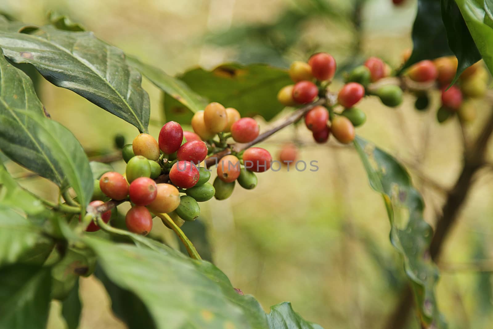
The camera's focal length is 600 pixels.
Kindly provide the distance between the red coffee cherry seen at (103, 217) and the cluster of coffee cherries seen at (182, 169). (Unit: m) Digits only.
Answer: 0.039
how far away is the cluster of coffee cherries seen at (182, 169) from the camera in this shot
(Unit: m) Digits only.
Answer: 0.257
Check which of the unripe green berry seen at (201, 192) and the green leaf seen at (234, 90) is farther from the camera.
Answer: green leaf
